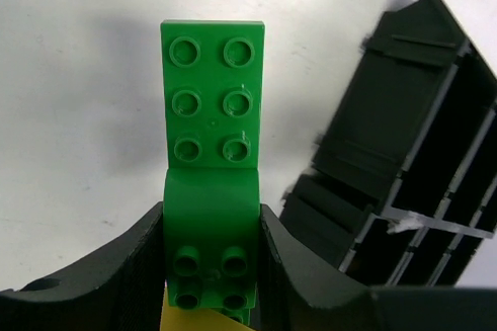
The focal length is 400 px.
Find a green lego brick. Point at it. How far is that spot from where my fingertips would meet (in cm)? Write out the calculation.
Where the fingertips would meet: pixel (212, 209), depth ≈ 14.9 cm
Green lego brick: pixel (213, 59), depth ≈ 12.0 cm
Ahead = object depth - fingertip depth = 12.0 - 14.9 = -2.9 cm
Right of the fingertips ≈ 0.1 cm
Down from the fingertips ≈ -4.9 cm
Straight-line distance = sqrt(ahead^2 + right^2 + down^2) = sqrt((-2.9)^2 + 0.1^2 + (-4.9)^2) = 5.7 cm
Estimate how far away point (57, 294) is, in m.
0.071
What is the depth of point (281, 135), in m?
0.317
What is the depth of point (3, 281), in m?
0.227
